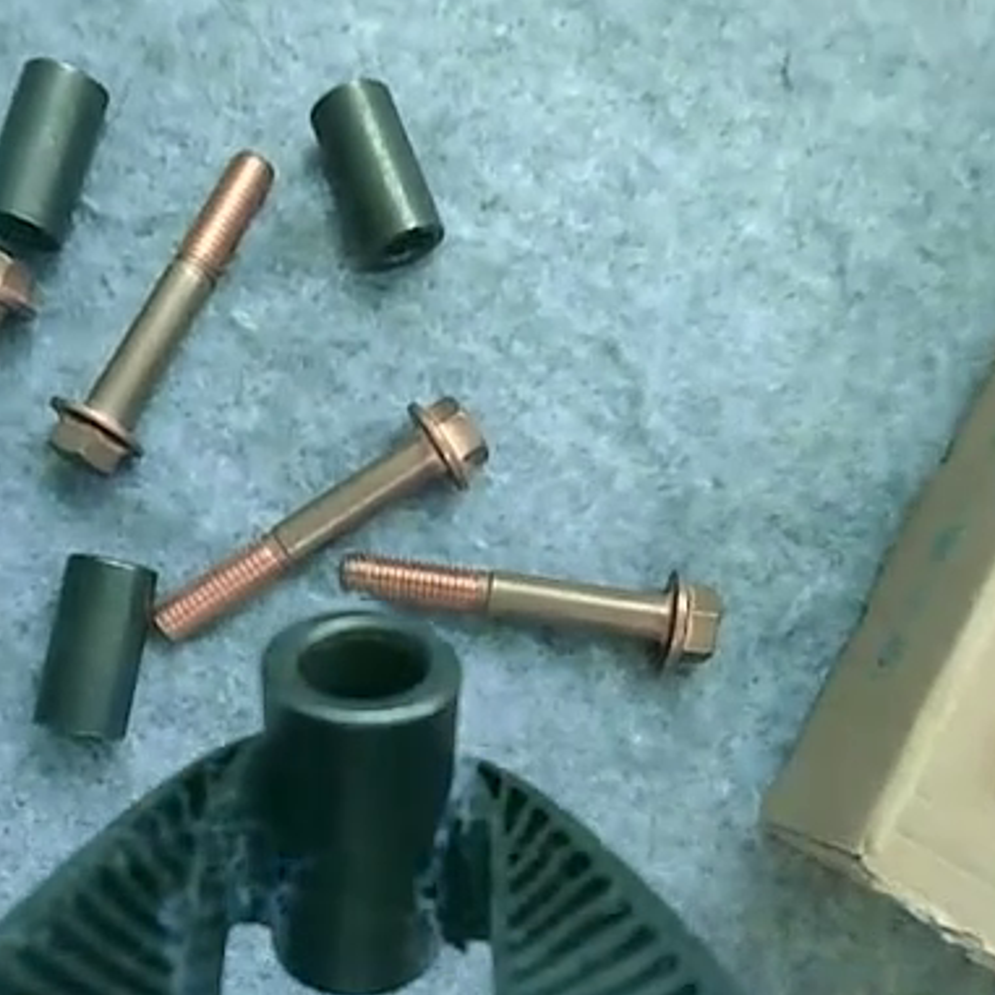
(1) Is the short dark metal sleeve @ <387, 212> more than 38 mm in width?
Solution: no
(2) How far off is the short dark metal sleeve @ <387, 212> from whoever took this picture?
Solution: The depth is 236 mm.
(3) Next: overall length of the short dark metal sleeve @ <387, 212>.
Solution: My estimate is 37 mm.
